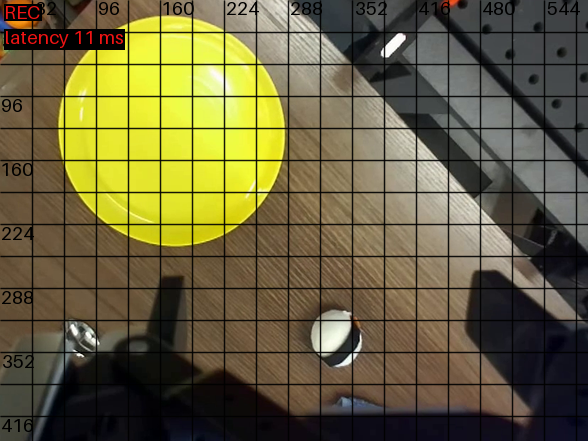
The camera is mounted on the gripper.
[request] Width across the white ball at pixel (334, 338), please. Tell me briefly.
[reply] I'd put it at 1.8in.
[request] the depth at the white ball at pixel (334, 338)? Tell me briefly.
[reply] Depth: 17.8in.
